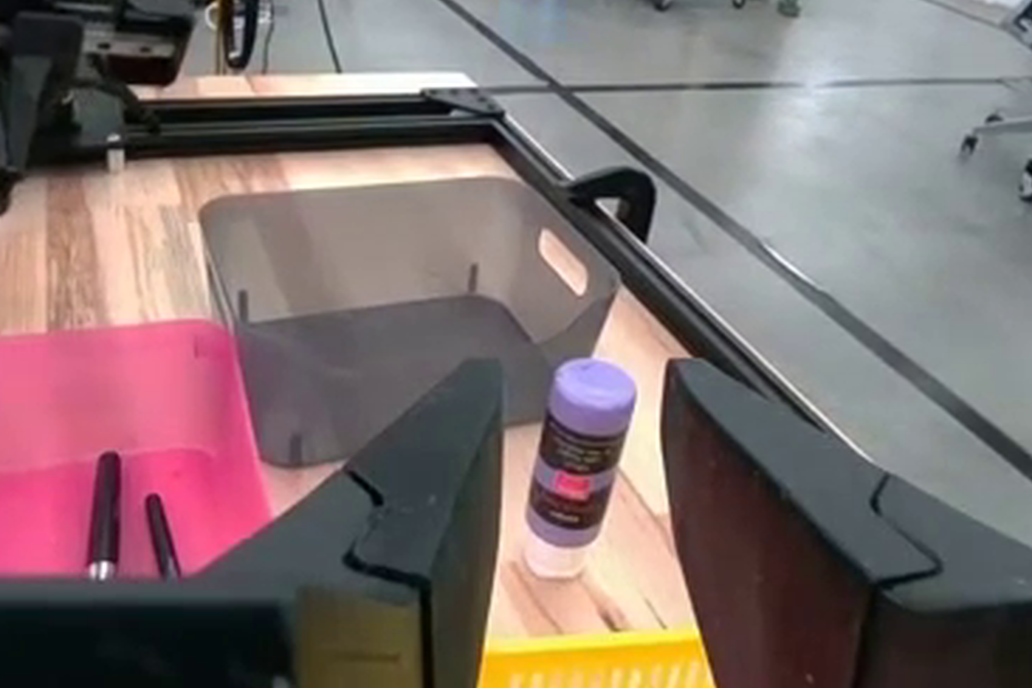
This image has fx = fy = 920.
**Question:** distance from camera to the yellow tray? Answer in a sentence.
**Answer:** From where the picture was taken, the yellow tray is about 30.7 centimeters away.

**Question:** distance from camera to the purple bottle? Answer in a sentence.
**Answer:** From where the picture was taken, the purple bottle is about 35.9 centimeters away.

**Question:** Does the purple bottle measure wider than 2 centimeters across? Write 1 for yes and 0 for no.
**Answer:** 1

